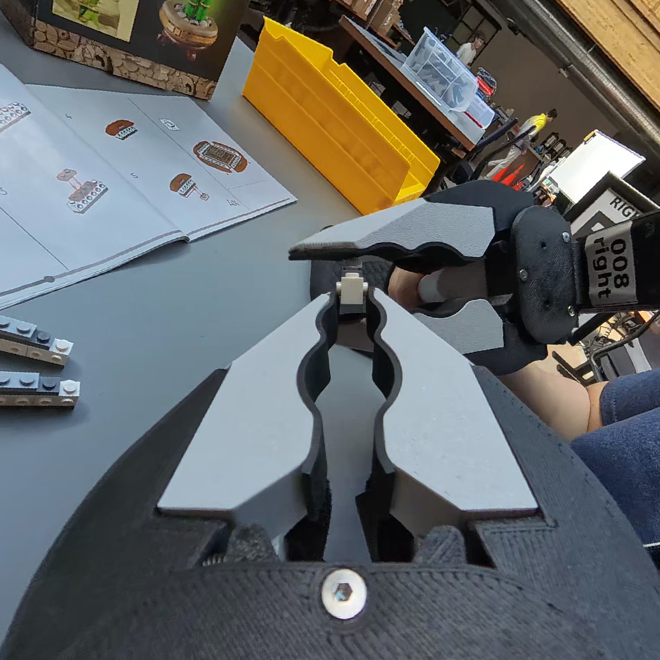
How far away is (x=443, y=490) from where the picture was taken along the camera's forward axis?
0.215 ft

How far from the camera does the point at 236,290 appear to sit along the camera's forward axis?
1.034ft

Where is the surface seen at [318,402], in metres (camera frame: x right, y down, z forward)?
(-0.007, 0.055, 0.293)

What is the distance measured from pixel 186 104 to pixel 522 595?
1.766ft

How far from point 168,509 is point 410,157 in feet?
2.396

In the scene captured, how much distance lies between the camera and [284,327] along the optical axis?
11.3 centimetres

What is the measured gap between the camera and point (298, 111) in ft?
1.799

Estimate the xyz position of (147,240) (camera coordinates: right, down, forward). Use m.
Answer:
(-0.130, -0.065, 0.282)

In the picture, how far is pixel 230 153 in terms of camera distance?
447 mm

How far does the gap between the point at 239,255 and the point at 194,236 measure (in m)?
0.040

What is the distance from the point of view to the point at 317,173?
1.872 feet

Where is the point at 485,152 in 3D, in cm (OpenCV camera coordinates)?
(142.7, -162.7, 337.4)

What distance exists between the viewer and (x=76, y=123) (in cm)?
32.5

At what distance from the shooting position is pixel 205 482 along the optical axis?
2.78 inches

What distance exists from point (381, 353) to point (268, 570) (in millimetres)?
61

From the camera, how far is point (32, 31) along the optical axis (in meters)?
0.343

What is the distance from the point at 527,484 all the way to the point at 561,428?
12.06 inches

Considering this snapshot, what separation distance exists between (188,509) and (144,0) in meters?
0.479
